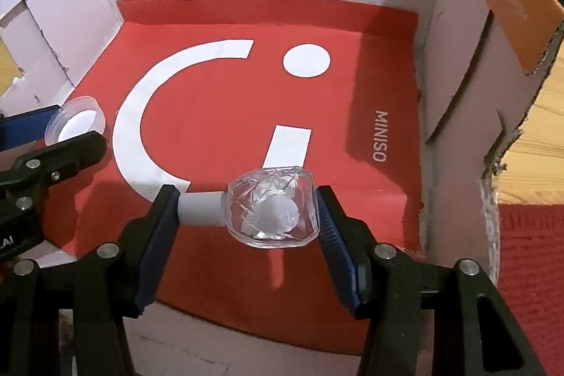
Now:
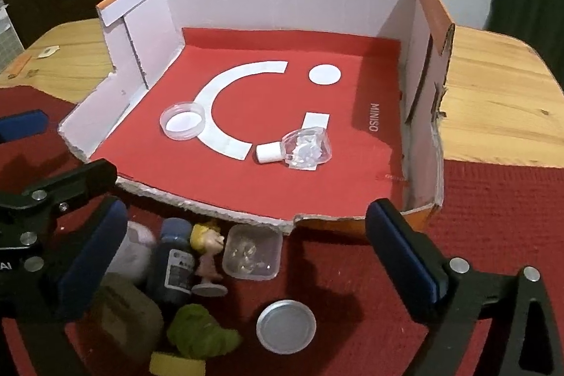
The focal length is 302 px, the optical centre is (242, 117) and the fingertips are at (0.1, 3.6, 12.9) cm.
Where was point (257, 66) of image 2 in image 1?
[211, 49]
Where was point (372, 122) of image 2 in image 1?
[377, 144]
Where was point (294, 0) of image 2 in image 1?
out of view
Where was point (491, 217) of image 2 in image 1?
[526, 290]
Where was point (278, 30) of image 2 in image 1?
out of view
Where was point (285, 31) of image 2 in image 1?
out of view
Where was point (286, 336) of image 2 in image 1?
out of view
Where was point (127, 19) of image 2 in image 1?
[31, 3]
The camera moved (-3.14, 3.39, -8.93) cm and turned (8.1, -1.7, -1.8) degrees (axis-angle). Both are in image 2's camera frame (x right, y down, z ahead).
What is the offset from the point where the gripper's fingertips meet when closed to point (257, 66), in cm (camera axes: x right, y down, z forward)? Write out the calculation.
In image 1: (211, 49)
Lens distortion: small
With the camera's turn undone = (211, 49) rotated by (-8.1, 1.7, 1.8) degrees = (222, 92)
Disparity in x = 222 - 257 = -35 px
Pixels from centre = 222 - 242 = -20 px
Depth = (focal length * move right - pixels from centre * move ahead) / disparity = (302 * (-3.14) - (-20) * (-8.93)) / (-35) = (-948.28 - 178.6) / (-35) = -1126.88 / (-35) = 32.2 cm
Right of the camera = (x - centre x) * depth / focal length = (257 - 242) * 32.2 / 302 = 1.6 cm
Down from the camera = (y - centre y) * depth / focal length = (66 - 117) * 32.2 / 302 = -5.4 cm
From the fingertips = (right, down, depth) - fingertips = (1.6, -5.4, 32.2) - (0.1, 3.6, 12.9) = (1.5, -9.0, 19.3) cm
Would the fingertips close on that exact spot? no
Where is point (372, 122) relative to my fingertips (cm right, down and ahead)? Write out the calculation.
In image 1: (377, 144)
Lens distortion: small
With the camera's turn undone = (377, 144) rotated by (-8.1, 1.7, 1.8) degrees = (390, 193)
Disparity in y = 193 - 122 = 71 px
Pixels from centre = 193 - 117 = 76 px
Depth = (focal length * move down - pixels from centre * move ahead) / disparity = (302 * 3.39 - 76 * (-8.93)) / 71 = (1023.78 - (-678.68)) / 71 = 1702.46 / 71 = 24.0 cm
Right of the camera: about 10.9 cm
Down from the camera: about 0.4 cm
From the fingertips = (right, down, depth) - fingertips = (10.9, 0.4, 24.0) - (0.1, 3.6, 12.9) = (10.8, -3.2, 11.1) cm
Would the fingertips close on that exact spot? no
